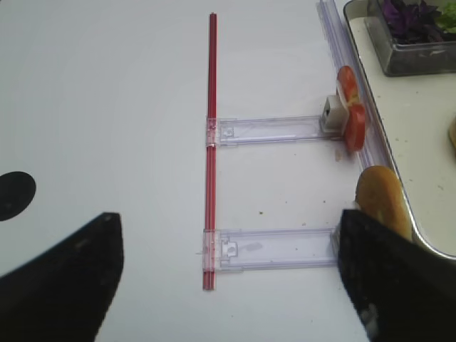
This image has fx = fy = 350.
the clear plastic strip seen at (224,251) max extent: 12.1 centimetres
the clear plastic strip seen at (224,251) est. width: 3.5 centimetres
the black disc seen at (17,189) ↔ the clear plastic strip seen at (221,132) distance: 23.2 centimetres
